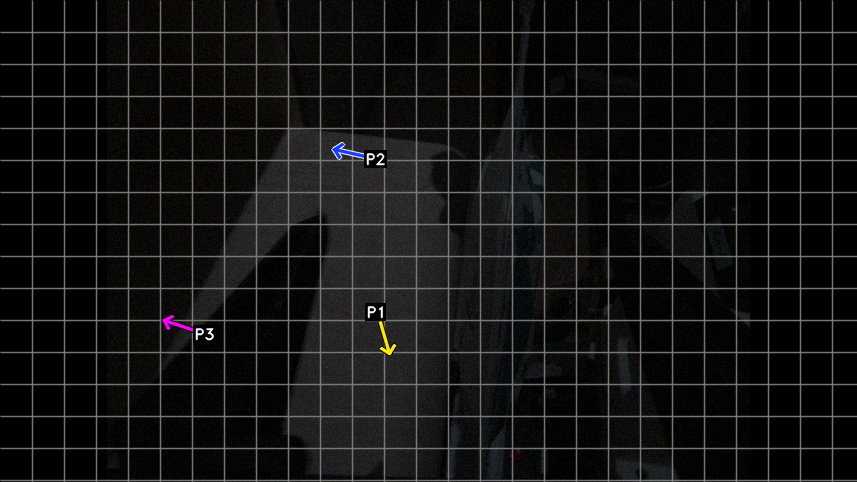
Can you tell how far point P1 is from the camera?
Approximately 13.1 inches

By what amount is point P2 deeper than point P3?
Approximately 5.3 inches

